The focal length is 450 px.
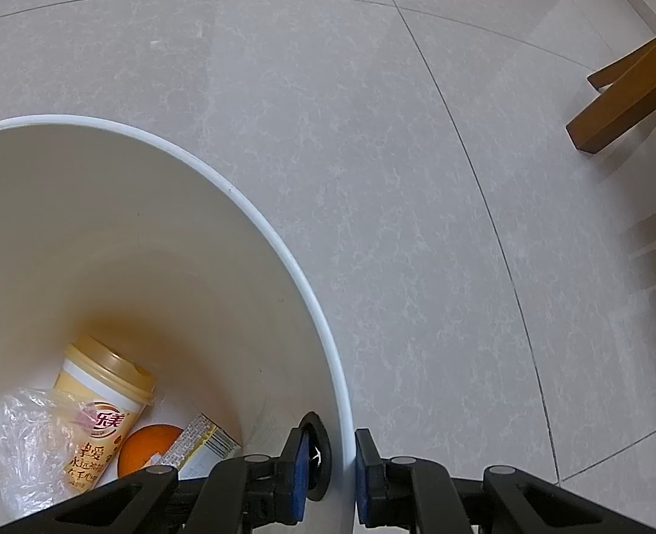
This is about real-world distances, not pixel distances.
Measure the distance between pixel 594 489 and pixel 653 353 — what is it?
0.229 metres

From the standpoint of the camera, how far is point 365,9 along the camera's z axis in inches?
23.57

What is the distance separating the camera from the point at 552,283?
48.9cm

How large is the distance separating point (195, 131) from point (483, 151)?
34.2 centimetres

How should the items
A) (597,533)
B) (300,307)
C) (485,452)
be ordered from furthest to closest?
(485,452), (300,307), (597,533)

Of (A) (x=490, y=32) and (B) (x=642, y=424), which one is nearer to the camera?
(B) (x=642, y=424)

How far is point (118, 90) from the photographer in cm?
42.8

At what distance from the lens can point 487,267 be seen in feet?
1.530

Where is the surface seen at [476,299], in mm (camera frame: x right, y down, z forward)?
(153, 30, 446)

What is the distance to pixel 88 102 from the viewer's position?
0.413 meters

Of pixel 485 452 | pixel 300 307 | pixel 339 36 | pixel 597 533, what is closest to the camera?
pixel 597 533

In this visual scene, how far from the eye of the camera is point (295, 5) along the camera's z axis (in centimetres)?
56.1

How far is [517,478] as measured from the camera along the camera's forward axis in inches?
3.03

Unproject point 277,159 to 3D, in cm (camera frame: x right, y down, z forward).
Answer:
(-5.0, -10.9, 44.4)

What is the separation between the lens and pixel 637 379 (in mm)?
479

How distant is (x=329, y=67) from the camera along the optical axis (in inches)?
20.43

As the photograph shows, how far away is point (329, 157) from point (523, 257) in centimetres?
24.5

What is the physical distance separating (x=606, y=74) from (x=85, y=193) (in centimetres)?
92.2

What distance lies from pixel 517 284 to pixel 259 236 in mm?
415

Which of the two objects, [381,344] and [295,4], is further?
[295,4]

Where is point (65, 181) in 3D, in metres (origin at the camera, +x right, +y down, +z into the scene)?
(-0.090, -0.033, 0.135)

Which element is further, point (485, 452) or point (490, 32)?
point (490, 32)

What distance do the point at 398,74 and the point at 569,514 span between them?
57.2cm
